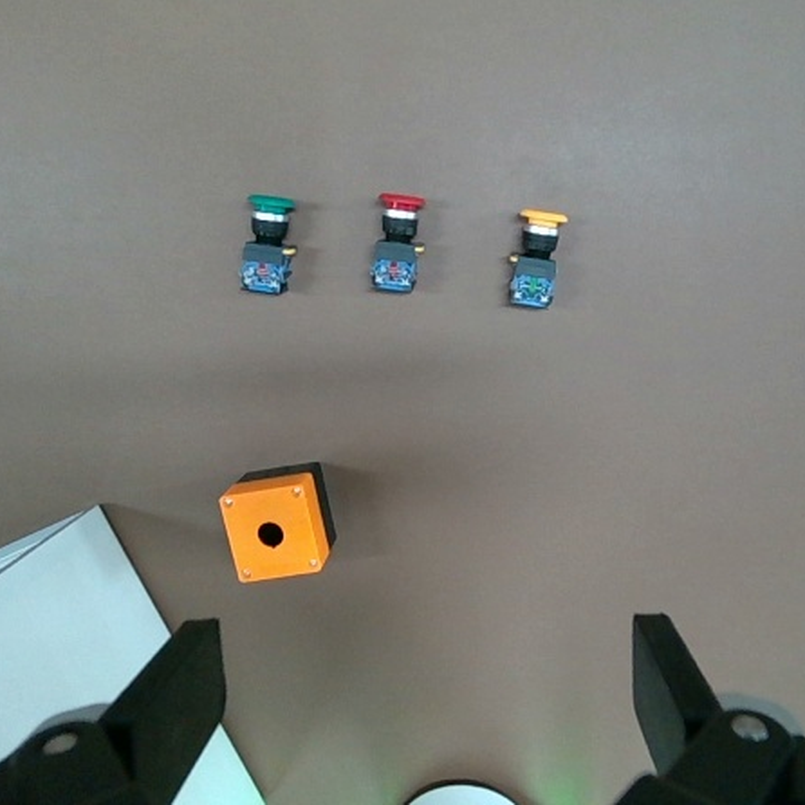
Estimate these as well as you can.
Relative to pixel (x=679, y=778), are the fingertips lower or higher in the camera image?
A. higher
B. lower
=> A
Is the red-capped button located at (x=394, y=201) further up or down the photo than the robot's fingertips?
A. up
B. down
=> A
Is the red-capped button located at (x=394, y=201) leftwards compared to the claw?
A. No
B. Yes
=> B
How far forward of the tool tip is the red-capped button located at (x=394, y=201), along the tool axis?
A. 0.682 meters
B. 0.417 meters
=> B
